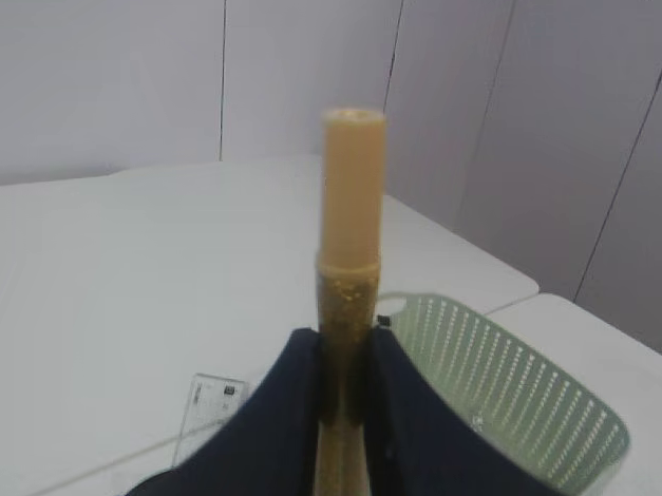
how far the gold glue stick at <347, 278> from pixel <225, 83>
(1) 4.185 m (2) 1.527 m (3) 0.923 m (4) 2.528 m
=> (3) 0.923 m
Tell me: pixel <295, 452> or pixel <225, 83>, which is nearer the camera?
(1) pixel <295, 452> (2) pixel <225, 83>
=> (1) pixel <295, 452>
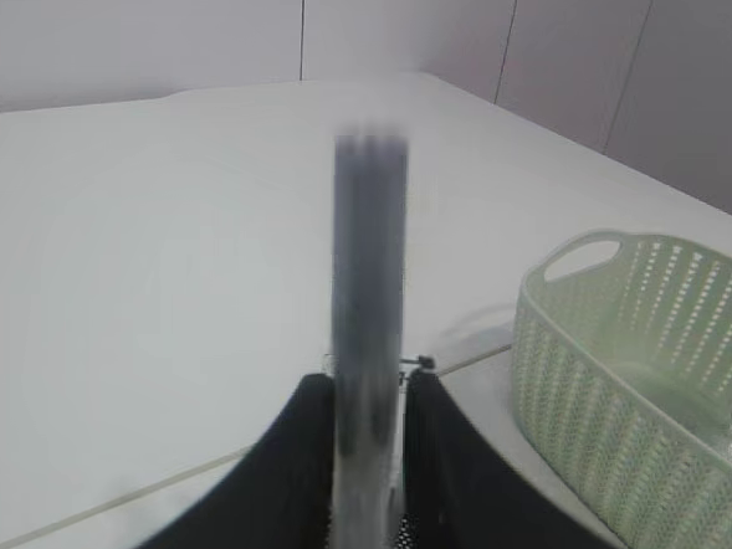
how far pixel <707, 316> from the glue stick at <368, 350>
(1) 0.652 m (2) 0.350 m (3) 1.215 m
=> (2) 0.350 m
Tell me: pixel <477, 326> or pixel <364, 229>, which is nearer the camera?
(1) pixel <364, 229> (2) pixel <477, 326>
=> (1) pixel <364, 229>
